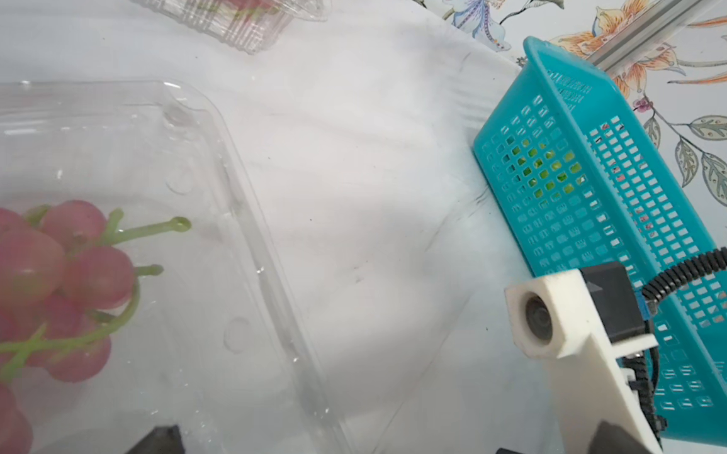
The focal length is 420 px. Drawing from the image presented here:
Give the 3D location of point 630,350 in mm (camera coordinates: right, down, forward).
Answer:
(100, 43, 153)

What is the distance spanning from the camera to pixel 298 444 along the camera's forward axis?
198 millimetres

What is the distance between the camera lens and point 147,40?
9.62 inches

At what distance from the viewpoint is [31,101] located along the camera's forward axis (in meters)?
0.193

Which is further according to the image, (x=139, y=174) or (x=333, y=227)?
(x=333, y=227)

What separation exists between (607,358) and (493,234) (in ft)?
0.797

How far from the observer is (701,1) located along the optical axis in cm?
58.9

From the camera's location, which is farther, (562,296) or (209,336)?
(209,336)

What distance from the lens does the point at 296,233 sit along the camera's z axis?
9.78 inches

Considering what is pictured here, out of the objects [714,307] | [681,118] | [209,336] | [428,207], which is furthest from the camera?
[681,118]

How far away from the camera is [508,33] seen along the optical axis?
1.989 ft

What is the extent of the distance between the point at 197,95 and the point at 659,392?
1.219ft

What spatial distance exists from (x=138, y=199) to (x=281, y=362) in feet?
0.323

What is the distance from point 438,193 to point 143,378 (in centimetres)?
24.9

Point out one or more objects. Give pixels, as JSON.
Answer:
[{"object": "clear thin plastic clamshell box", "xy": [248, 210]}]

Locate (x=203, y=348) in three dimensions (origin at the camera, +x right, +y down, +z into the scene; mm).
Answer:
(-69, 50, 192)

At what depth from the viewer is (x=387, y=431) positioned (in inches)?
9.00

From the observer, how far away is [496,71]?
577mm
